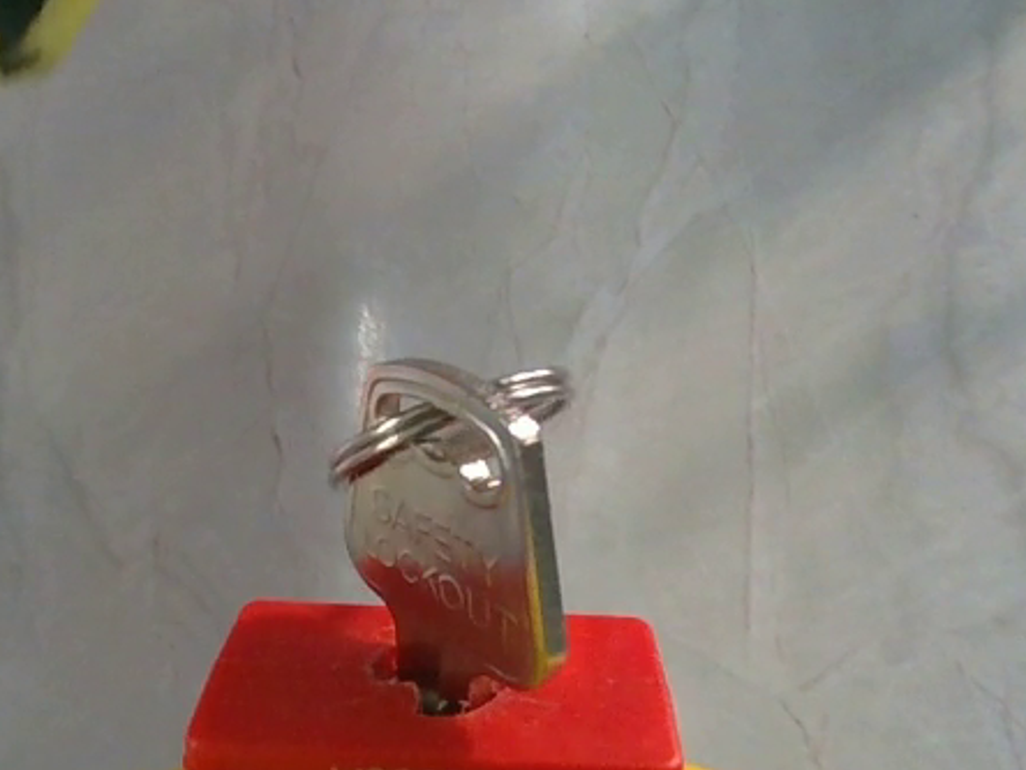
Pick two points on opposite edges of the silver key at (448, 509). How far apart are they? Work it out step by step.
Physical size: about 2.7 cm
Opposite edges: (445, 708), (451, 366)
Size in pixels = sqrt((451 - 445)^2 + (708 - 366)^2) = 342 px
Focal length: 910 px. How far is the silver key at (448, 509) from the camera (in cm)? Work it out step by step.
Distance from the camera = focal length * physical size / size in pixels = 910 * 2.7 / 342 = 7.2 cm
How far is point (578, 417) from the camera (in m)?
0.25
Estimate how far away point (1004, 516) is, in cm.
20.2
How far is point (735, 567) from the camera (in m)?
0.22
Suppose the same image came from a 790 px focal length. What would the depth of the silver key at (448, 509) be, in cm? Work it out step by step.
Distance from the camera = focal length * physical size / size in pixels = 790 * 2.7 / 342 = 6.2 cm
